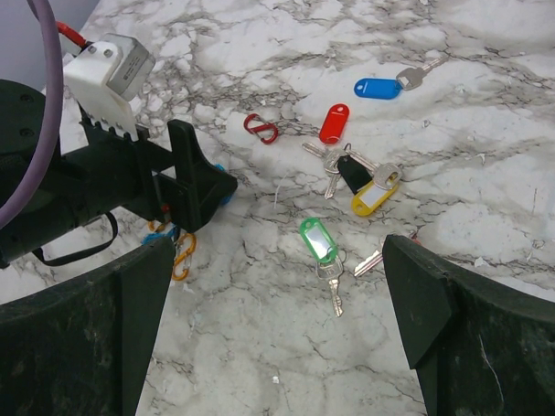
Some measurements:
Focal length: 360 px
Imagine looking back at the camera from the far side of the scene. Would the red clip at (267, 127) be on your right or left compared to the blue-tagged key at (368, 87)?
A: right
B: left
A
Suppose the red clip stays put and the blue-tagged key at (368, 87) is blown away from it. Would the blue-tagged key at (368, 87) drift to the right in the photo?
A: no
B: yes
B
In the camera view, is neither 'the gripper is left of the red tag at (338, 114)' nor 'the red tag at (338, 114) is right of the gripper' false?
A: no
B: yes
B
